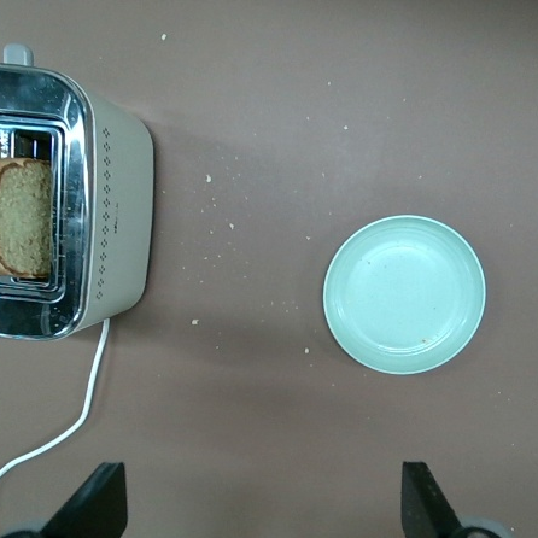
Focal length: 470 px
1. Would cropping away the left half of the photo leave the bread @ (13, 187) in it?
No
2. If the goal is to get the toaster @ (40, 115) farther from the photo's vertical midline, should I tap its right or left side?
Right
